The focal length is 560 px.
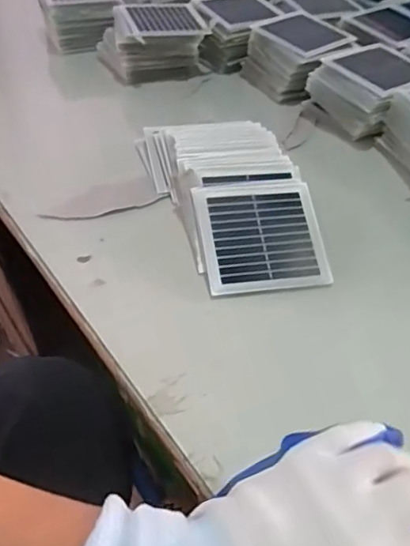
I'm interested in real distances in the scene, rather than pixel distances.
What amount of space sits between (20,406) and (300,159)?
379 millimetres

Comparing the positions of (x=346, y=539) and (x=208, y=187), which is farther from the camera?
(x=208, y=187)

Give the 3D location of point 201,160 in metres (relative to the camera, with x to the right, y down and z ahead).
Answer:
(-0.003, -0.100, 0.495)

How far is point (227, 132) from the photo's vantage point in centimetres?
54.0

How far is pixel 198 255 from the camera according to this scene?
1.449ft

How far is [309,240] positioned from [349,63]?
27.2 cm

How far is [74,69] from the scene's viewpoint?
78.7cm

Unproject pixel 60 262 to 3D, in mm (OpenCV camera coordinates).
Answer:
(-112, -8, 442)

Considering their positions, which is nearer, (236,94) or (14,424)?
(14,424)

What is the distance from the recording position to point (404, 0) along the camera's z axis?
783 millimetres

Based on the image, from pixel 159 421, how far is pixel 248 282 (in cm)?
13.3

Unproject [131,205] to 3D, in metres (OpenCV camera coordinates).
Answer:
(-0.064, -0.059, 0.499)

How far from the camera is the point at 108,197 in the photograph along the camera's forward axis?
19.89 inches

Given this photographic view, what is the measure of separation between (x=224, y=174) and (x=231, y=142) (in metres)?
0.052

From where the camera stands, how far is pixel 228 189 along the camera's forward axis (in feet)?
1.528

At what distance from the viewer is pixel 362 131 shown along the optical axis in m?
0.593

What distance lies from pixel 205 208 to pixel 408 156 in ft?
0.878

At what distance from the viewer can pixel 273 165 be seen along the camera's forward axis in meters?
0.490

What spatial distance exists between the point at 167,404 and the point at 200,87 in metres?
0.483

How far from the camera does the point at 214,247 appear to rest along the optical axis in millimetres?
435

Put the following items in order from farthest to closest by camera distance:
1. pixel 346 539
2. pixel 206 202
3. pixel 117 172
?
pixel 117 172, pixel 206 202, pixel 346 539

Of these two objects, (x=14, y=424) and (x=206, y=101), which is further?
(x=206, y=101)

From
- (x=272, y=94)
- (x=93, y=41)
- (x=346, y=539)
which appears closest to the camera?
(x=346, y=539)
